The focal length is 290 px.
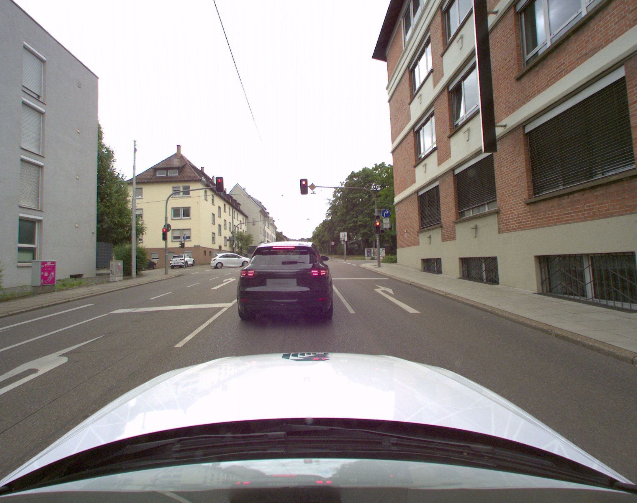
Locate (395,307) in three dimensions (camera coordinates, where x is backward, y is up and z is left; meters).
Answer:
(-7.35, -1.38, -1.90)

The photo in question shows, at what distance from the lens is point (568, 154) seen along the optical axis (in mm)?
7385

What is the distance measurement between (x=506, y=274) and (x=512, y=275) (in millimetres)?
275

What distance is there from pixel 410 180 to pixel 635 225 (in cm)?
1201

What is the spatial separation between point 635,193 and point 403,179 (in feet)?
43.0

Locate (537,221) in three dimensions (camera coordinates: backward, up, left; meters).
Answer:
(-8.30, 0.83, -6.01)

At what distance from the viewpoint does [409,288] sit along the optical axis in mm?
10730

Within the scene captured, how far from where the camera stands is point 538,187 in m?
8.40

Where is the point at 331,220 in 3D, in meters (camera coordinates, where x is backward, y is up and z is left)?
(-53.79, 5.74, -2.19)

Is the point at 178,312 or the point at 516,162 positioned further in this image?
the point at 516,162

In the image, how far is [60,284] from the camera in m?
13.3

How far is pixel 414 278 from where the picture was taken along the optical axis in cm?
1276

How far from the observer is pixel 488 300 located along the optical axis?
7.55 metres

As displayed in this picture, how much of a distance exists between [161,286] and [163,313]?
7.08 m

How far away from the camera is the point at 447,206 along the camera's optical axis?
1310 centimetres

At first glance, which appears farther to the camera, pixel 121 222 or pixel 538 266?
pixel 121 222

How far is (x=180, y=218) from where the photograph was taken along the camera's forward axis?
36.6 m

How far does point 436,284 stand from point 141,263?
17145mm

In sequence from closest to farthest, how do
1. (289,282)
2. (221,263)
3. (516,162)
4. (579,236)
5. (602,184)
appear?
(289,282), (602,184), (579,236), (516,162), (221,263)

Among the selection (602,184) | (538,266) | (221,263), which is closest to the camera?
(602,184)

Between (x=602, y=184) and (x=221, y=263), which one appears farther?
(x=221, y=263)

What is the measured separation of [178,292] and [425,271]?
11750mm

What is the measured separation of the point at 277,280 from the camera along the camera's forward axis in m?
5.37
